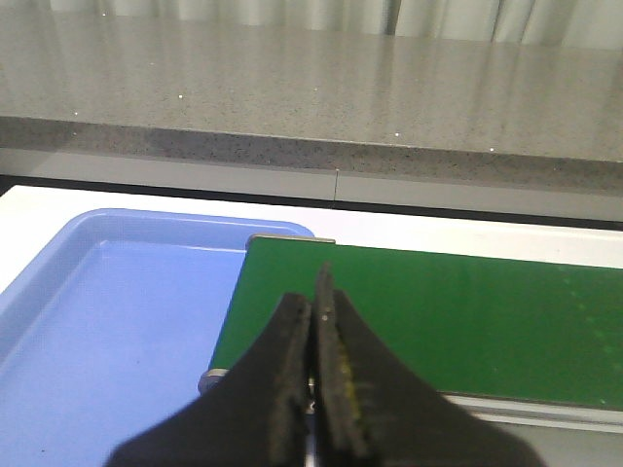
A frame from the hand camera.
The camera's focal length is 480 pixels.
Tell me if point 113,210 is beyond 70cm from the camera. no
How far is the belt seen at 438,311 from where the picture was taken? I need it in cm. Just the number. 36.5
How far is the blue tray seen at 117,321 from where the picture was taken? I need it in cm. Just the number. 42.8
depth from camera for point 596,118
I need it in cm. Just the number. 66.2
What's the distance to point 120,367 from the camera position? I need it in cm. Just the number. 38.7
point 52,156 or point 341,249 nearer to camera point 341,249
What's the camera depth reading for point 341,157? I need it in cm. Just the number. 57.8
